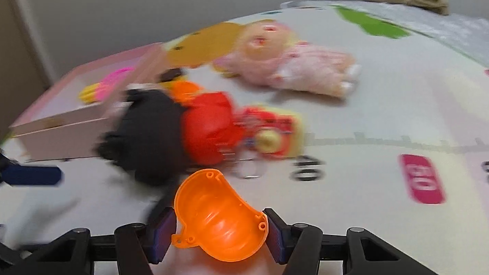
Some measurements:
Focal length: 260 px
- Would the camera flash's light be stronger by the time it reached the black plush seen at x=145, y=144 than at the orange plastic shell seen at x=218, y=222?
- no
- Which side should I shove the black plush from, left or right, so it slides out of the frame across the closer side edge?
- right
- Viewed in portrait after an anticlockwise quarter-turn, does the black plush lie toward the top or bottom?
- bottom
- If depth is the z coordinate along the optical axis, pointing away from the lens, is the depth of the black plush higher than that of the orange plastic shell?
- yes
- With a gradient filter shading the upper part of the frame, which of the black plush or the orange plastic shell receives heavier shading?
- the black plush
